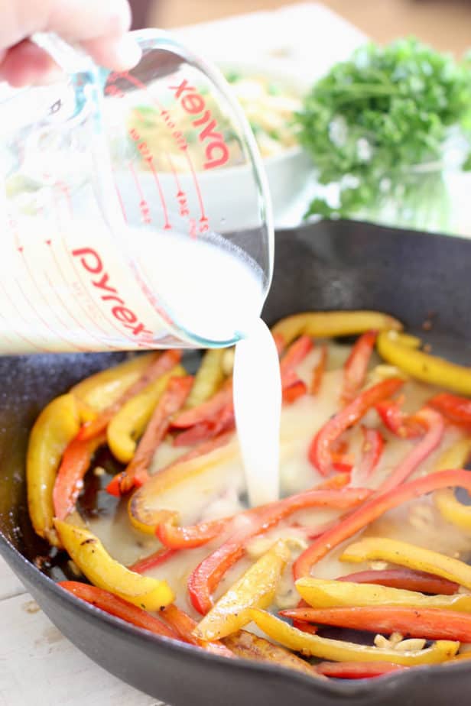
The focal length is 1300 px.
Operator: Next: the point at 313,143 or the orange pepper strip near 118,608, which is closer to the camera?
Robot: The orange pepper strip near 118,608
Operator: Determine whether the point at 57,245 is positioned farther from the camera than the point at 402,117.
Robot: Nope
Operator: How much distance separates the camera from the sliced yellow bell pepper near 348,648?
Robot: About 55.6 centimetres
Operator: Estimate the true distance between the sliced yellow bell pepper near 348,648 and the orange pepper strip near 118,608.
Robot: About 10.4 centimetres
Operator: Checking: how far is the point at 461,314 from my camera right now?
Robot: About 76.8 centimetres
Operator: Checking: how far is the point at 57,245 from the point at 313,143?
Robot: About 33.7 centimetres
